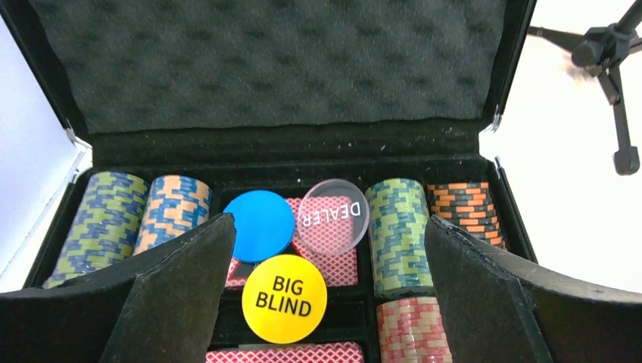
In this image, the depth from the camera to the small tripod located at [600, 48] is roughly 11 inches.
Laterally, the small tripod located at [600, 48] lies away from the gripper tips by 10 inches right.
